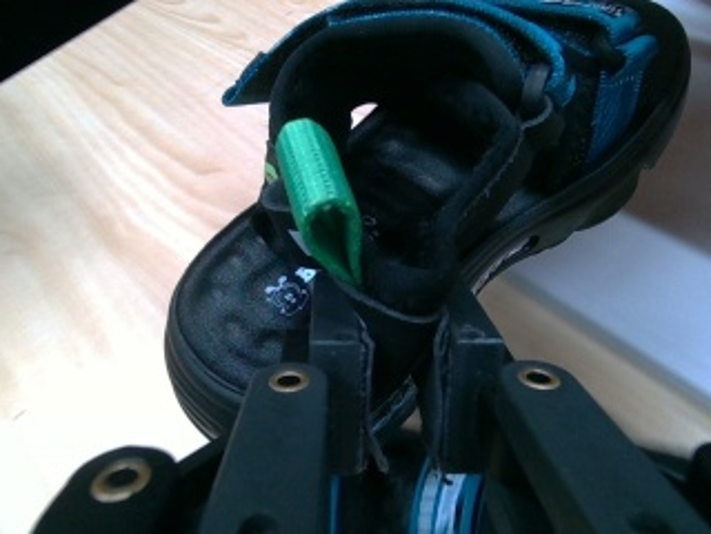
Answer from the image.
lens-to-surface at x=103, y=203 distance (metres): 0.301
the surface at x=347, y=452 depth from viewpoint (metres): 0.076
distant one of the surface at x=336, y=192, the surface at x=147, y=432: surface at x=147, y=432
